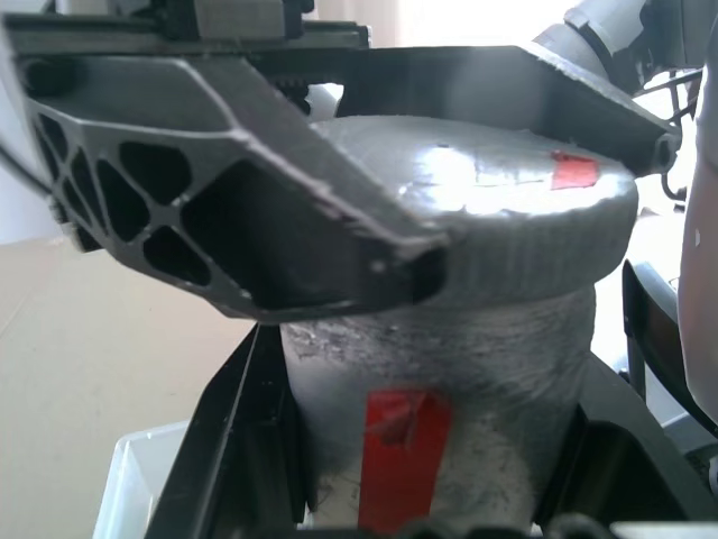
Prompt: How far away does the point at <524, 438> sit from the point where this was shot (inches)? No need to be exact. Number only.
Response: 2

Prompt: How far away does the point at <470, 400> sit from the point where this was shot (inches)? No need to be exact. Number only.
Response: 2

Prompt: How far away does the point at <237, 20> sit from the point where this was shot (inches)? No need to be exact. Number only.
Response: 3

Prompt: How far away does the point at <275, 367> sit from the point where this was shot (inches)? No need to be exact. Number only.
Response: 3

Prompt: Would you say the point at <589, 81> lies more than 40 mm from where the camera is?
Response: yes

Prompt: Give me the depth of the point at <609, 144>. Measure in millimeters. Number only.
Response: 62

